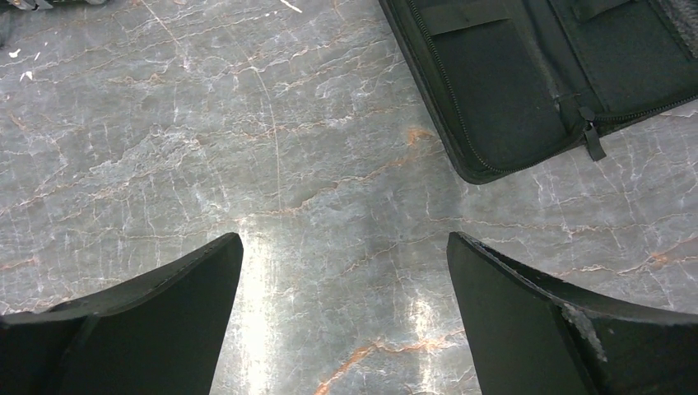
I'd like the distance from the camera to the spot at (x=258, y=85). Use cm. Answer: about 27.7 cm
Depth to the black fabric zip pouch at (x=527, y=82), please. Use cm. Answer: about 23.9 cm
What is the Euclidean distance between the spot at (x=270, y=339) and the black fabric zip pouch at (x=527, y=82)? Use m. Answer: about 0.255 m
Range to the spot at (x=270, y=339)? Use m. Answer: about 0.260 m
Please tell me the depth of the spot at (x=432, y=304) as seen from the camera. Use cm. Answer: about 24.9 cm
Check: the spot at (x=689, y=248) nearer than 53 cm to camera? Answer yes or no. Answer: yes
